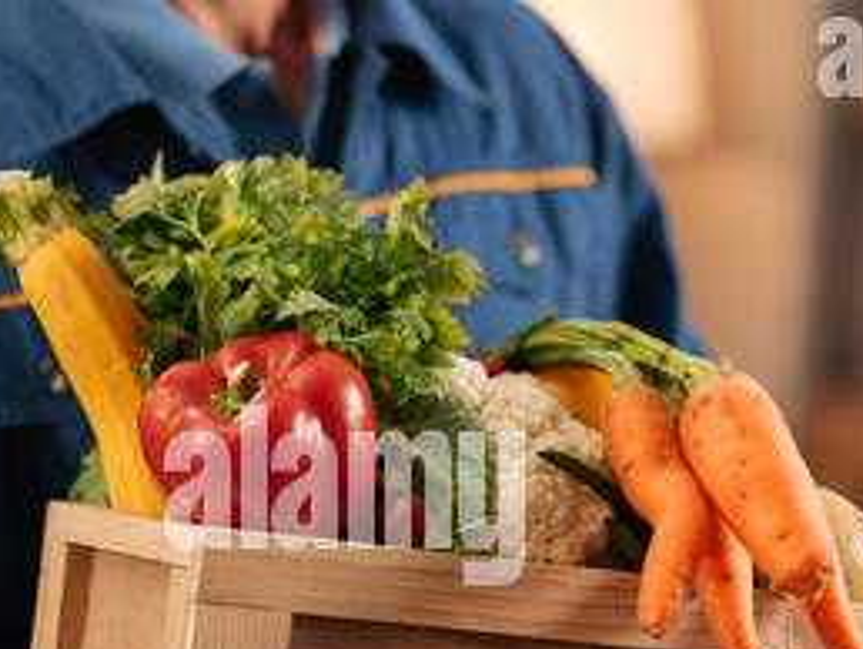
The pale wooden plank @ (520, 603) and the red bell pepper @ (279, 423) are 0.4ft apart.
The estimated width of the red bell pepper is 0.3ft.
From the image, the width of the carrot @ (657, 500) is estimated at 0.1ft.
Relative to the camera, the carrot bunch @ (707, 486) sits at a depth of 4.6ft.
